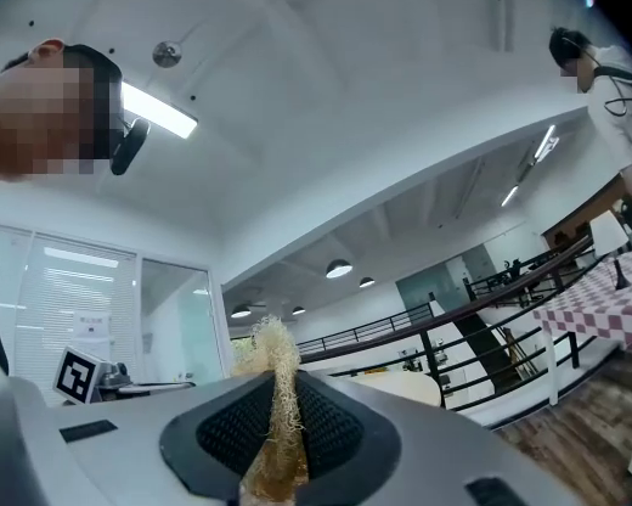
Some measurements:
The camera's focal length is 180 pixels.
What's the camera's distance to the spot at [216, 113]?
161.0 centimeters

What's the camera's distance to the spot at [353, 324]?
624.6 centimeters

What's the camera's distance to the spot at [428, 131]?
148.3 centimeters

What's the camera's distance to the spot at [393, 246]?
637.4 centimeters

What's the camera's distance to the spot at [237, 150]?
206.1 centimeters

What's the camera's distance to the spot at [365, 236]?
537.8 centimeters

